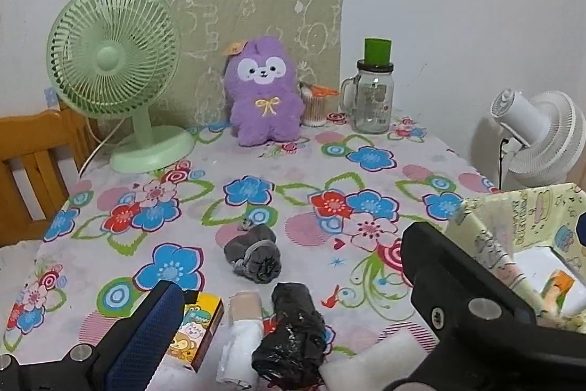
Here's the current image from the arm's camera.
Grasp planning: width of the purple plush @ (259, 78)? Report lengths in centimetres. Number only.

12.8

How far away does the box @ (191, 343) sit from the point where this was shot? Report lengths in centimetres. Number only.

23.4

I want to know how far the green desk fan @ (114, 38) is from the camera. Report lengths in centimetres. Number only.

35.2

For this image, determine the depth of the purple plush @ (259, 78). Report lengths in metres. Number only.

0.571

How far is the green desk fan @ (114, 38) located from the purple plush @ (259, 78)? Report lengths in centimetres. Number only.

27.9

